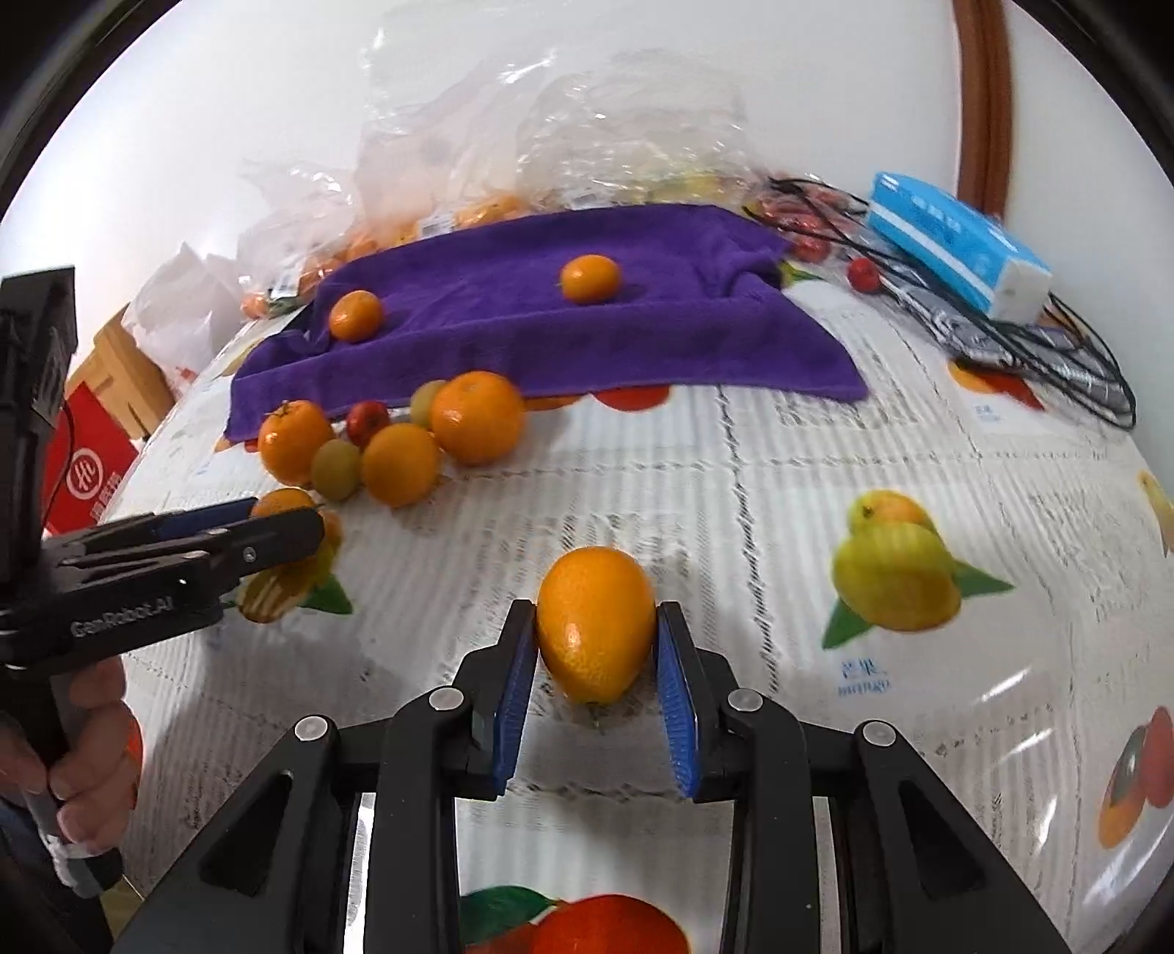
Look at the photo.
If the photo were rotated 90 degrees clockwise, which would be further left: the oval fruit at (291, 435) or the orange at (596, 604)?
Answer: the orange
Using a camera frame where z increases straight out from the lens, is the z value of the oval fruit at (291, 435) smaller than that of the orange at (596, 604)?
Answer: no
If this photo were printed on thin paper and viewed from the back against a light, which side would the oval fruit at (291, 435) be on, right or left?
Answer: right
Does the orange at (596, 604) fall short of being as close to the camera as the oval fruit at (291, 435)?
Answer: no
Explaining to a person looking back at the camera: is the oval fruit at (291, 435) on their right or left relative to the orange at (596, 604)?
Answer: right
